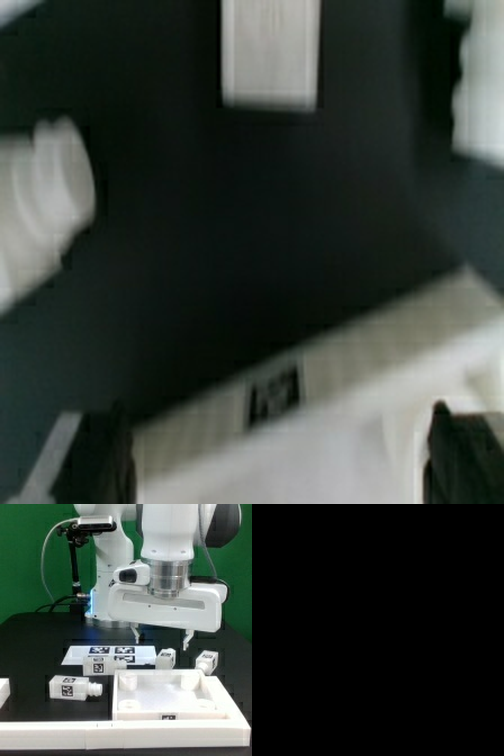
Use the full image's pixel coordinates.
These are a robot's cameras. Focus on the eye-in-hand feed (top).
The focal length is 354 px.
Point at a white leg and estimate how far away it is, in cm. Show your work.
Position in the image: (276, 50)
Edges: (221, 56), (318, 56)
Apparent size = 318 - 221 = 97 px
True size: about 3.0 cm
Depth = focal length * true size / apparent size = 354 * 3.0 / 97 = 10.9 cm
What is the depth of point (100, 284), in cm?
15.5
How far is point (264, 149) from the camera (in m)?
0.14
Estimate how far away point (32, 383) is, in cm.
16.3
